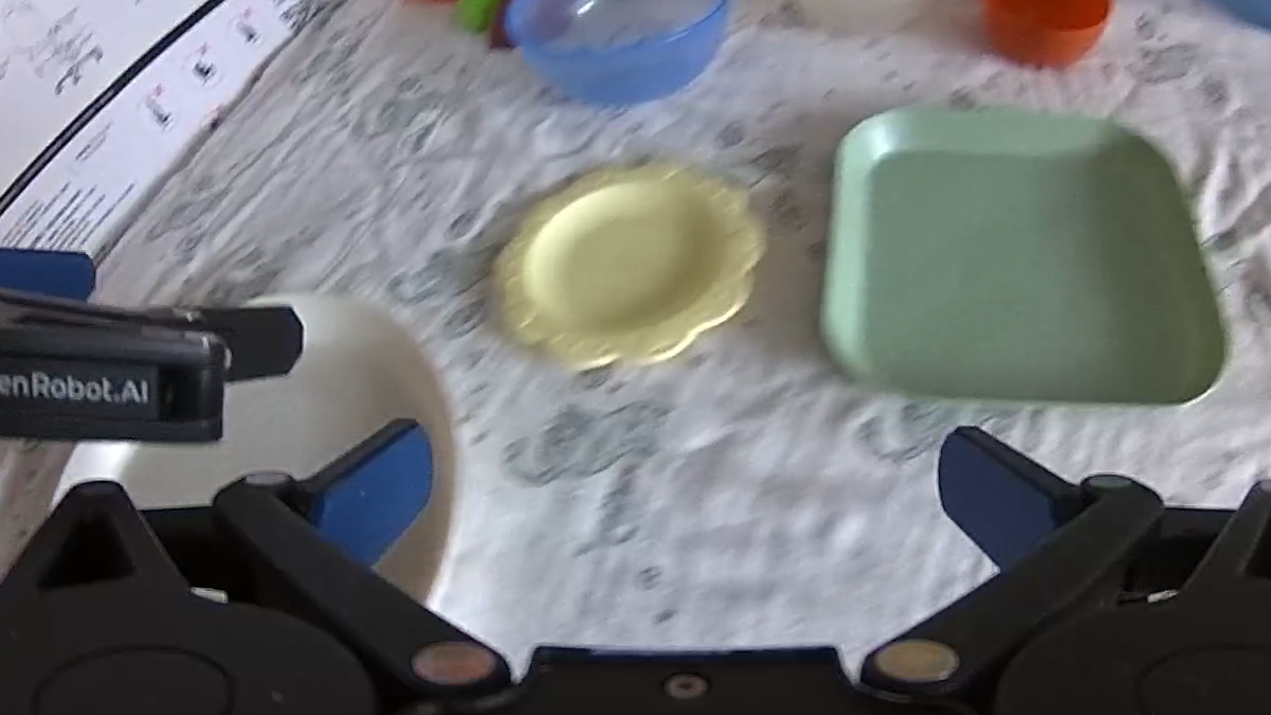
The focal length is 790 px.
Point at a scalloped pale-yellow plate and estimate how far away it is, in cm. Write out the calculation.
Position in the image: (627, 266)
Edge pixels: (491, 281), (763, 252)
Size in the image = sqrt((763 - 491)**2 + (281 - 252)**2) = 274 px
Real size ~ 10.3 cm
Distance = focal length * real size / size in the image = 790 * 10.3 / 274 = 29.7 cm
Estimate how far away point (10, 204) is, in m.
0.355
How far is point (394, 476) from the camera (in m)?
0.108
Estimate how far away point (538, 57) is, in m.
0.337
